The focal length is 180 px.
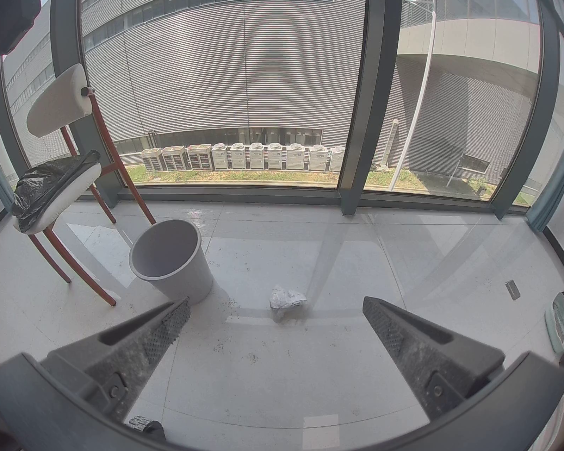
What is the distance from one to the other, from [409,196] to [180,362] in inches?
54.59

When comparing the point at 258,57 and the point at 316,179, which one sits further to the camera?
the point at 316,179

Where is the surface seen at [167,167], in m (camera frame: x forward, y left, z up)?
(0.930, 0.678, 0.337)

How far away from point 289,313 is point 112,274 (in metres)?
0.79

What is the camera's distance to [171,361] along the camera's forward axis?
0.45 meters

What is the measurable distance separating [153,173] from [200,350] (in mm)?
1013

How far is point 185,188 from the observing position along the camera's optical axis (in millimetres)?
990

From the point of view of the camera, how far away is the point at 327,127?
0.79 meters

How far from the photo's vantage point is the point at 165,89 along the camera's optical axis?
635mm

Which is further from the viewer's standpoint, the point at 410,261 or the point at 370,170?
the point at 370,170

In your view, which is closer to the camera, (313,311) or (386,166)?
(313,311)

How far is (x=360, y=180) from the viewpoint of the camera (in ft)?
2.62

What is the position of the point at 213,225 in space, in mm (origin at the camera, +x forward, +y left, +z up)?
(868, 338, -1)

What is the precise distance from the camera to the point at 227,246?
0.79m

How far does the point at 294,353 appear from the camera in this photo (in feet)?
1.65

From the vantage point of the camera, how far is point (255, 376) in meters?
0.45

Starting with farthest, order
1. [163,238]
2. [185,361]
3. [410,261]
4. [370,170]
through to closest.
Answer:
1. [370,170]
2. [410,261]
3. [163,238]
4. [185,361]

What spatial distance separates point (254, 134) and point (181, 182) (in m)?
0.55

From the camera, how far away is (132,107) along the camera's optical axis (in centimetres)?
66.9

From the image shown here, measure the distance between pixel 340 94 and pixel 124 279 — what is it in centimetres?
125.1

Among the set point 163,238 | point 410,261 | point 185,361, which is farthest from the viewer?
point 410,261

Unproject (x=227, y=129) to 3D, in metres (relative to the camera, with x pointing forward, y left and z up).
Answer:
(0.796, 0.265, 0.465)

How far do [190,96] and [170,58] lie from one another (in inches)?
8.39
